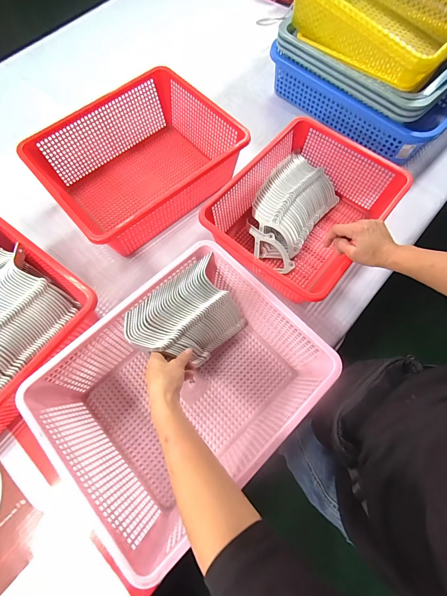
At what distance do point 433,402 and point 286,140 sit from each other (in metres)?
0.56

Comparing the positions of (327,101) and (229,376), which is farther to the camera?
(327,101)

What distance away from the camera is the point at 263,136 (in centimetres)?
75.5

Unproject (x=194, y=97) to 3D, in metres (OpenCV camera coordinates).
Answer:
(-0.063, -0.445, 0.630)

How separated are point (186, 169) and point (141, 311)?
1.386 ft

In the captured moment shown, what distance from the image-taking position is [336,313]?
0.57 metres

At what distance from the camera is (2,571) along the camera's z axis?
43.5cm

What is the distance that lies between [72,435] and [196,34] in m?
1.33

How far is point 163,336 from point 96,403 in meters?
0.19

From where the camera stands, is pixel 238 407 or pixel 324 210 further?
pixel 324 210

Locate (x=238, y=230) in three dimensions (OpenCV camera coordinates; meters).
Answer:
(0.033, -0.151, 0.631)

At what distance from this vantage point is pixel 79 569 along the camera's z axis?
443mm

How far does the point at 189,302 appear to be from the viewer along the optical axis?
0.49m

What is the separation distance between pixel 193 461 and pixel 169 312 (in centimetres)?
23.7

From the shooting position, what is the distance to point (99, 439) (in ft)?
1.56

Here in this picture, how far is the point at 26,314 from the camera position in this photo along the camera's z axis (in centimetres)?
51.9

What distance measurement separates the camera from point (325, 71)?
0.65 meters

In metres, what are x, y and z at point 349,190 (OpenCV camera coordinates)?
(0.287, -0.245, 0.649)

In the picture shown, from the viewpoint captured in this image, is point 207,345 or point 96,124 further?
point 96,124

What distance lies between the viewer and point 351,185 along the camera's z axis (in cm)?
63.8

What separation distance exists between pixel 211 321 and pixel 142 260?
9.03 inches
